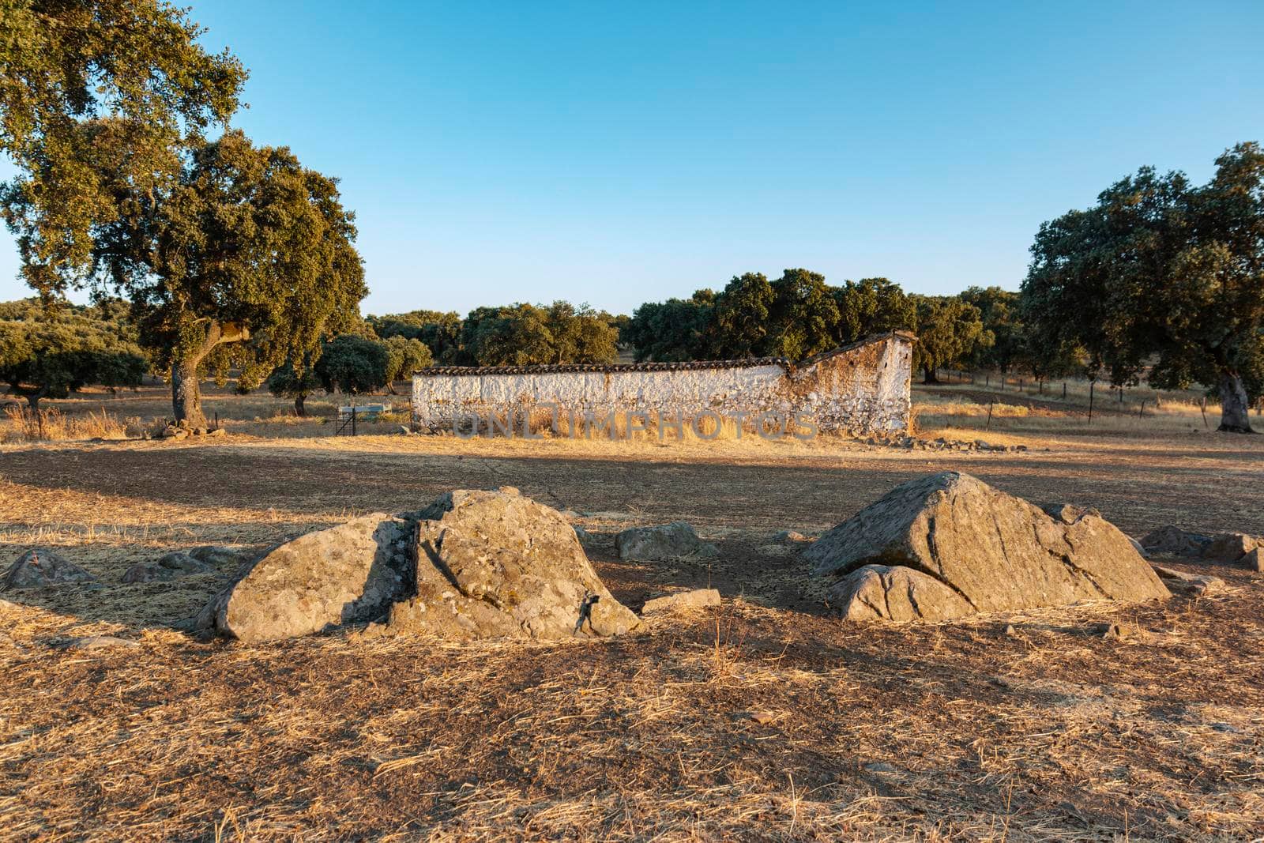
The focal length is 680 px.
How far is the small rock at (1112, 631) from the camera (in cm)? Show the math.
Opposite edges: (1093, 631), (1130, 633)
True size ≈ 26.7 cm
Size in pixels = sqrt((1130 - 1093)^2 + (633 - 631)^2) = 37 px
Depth = focal length * true size / size in pixels = 680 * 26.7 / 37 = 490.7 cm
